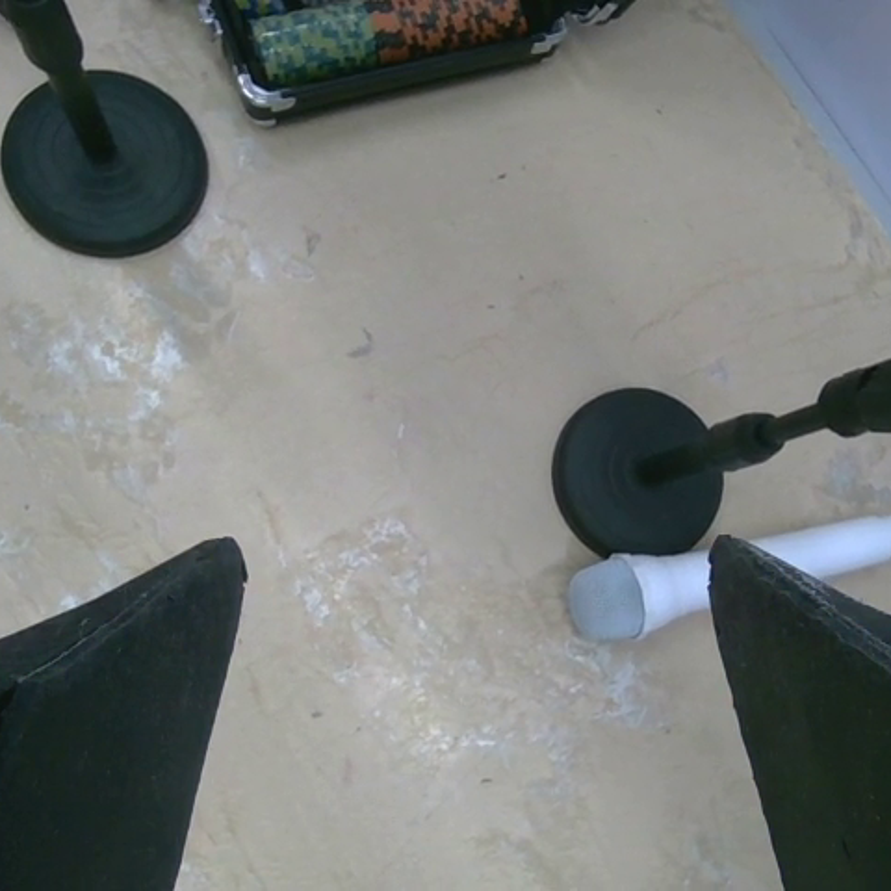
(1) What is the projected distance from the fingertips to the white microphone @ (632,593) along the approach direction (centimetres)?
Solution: Something like 16.8 cm.
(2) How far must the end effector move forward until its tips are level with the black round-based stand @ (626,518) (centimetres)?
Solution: 22.2 cm more.
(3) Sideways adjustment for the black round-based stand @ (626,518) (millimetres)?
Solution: Something like 89 mm to the right.
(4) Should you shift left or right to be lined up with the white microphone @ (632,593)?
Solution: Right, that's it.
